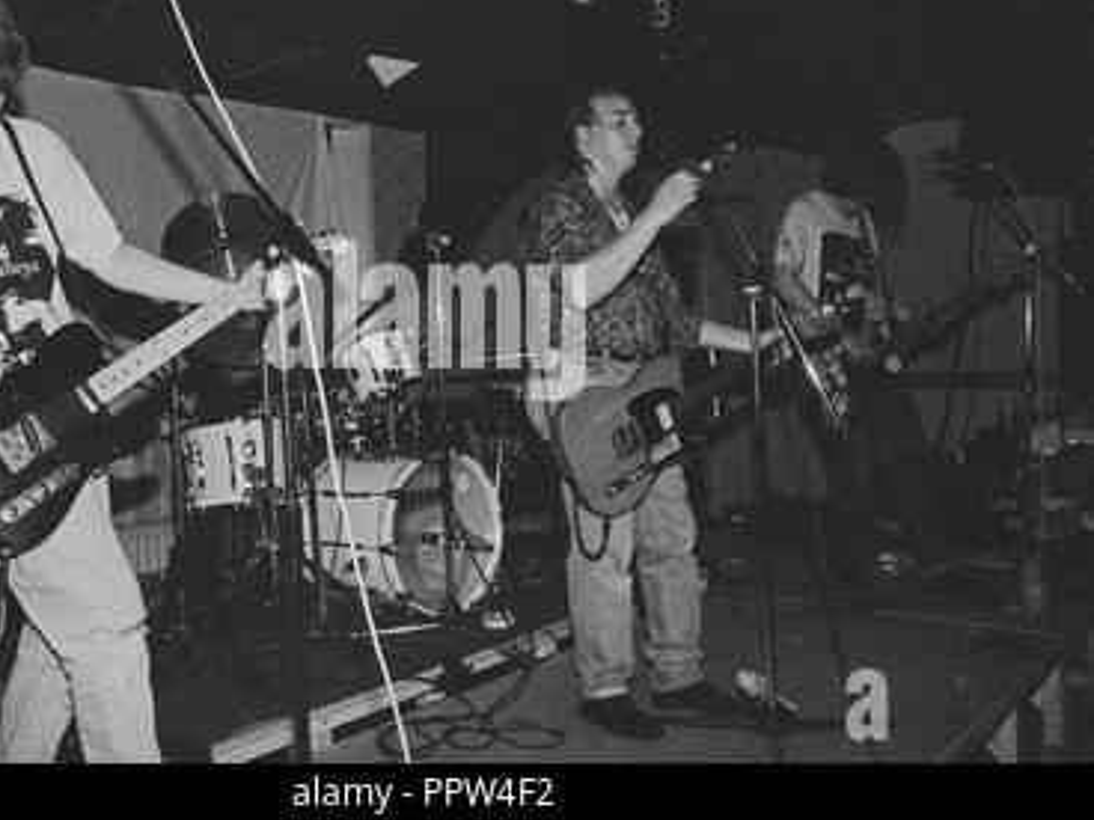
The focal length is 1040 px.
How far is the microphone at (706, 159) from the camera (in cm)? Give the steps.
Edge pixels: (683, 170), (738, 143)
Actual span across the line of sight ≈ 16.5 cm
Span in the image = √((738 − 683)² + (170 − 143)²) = 61 px
Distance from the camera = focal length × actual span ÷ span in the image = 1040 × 16.5 ÷ 61 = 281.3 cm
